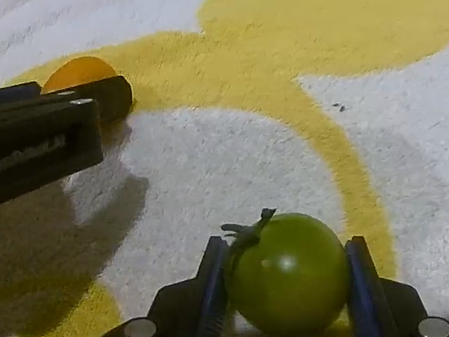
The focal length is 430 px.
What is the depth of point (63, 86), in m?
0.17
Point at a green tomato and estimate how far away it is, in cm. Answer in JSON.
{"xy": [291, 281], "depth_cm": 10.0}
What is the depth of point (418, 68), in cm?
17.3
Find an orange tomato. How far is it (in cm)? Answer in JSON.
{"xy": [73, 72], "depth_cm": 17.4}
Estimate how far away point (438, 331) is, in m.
0.08
